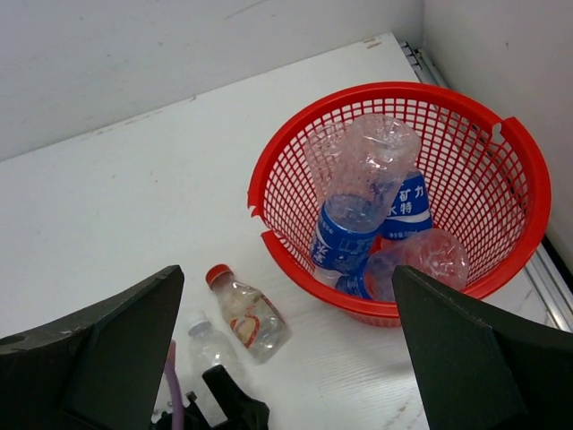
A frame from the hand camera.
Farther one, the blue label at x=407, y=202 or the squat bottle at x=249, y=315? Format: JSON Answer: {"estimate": "squat bottle"}
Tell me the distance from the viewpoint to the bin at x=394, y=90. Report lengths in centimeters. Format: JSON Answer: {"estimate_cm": 36.1}
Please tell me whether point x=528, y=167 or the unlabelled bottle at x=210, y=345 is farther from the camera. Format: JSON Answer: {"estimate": "unlabelled bottle at x=210, y=345"}
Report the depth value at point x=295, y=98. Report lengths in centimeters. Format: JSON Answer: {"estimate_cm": 69.5}
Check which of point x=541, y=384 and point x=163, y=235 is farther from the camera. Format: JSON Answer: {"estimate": "point x=163, y=235"}
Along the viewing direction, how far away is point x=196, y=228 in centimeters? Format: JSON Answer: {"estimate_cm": 60.4}
